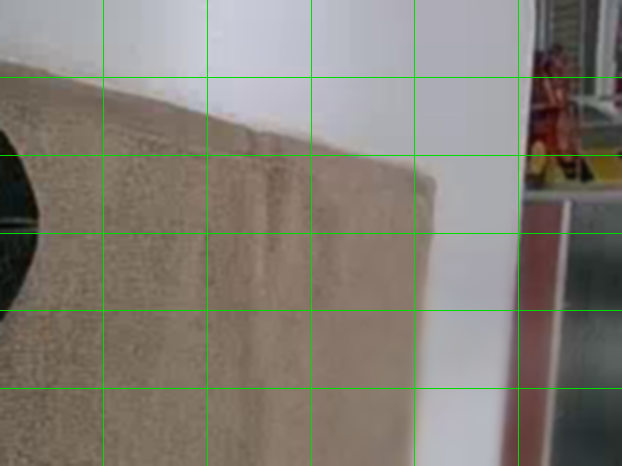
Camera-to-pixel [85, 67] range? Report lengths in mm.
Maybe 228mm.
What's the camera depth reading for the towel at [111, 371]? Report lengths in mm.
The depth is 234mm.
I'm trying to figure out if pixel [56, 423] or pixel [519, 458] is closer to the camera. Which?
That would be pixel [56, 423].
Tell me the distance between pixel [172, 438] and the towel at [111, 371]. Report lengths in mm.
It comes to 45mm.
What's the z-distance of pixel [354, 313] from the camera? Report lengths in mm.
Maybe 361mm.
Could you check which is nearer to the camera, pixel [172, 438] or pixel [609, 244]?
Looks like pixel [172, 438].
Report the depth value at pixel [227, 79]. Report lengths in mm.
Roughly 283mm from the viewpoint.
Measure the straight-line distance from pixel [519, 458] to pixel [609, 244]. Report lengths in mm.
approx 1382mm
